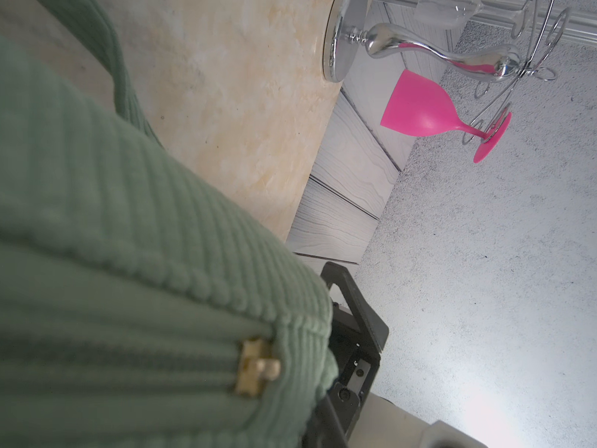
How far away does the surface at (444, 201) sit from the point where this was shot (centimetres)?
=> 68.5cm.
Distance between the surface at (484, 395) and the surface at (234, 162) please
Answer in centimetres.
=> 78.1cm.
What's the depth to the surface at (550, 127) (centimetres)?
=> 61.1cm.
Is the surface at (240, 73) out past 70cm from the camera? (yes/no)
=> No.
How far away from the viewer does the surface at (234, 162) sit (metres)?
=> 0.334m.
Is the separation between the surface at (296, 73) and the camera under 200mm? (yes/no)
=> No.
